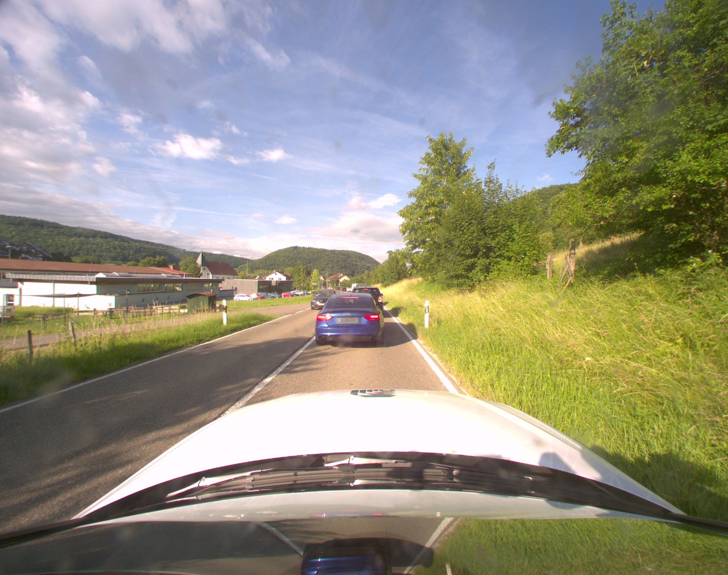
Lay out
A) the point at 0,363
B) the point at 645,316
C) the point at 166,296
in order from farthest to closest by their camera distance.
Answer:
the point at 166,296 → the point at 0,363 → the point at 645,316

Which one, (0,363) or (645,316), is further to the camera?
(0,363)

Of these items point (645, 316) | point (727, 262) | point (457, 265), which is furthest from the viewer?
point (457, 265)

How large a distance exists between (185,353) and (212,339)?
5.95 feet

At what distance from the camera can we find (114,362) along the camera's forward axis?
5328 millimetres

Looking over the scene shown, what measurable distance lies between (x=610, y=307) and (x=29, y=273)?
7679 centimetres

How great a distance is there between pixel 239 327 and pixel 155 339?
10.8 feet

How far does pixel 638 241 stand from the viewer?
23.3ft

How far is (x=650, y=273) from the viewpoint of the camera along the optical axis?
276 inches

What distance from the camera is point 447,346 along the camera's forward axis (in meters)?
6.18

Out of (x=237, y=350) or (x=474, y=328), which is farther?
(x=474, y=328)

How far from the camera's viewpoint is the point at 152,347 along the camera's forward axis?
258 inches

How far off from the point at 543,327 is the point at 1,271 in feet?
242

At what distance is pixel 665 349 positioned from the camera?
4.02m

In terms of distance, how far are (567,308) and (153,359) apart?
9.45 meters

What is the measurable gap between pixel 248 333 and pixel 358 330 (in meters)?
4.82

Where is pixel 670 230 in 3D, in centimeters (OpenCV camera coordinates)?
(667, -122, 603)

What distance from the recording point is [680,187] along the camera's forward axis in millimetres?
5937

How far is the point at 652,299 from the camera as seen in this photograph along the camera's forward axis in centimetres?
533

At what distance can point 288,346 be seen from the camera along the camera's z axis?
7117mm

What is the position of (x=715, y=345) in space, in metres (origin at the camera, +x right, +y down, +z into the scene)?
(4.56, 0.77, 3.58)

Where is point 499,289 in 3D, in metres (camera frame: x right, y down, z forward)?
(5.71, 0.13, 11.92)

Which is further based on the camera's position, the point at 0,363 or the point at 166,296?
the point at 166,296
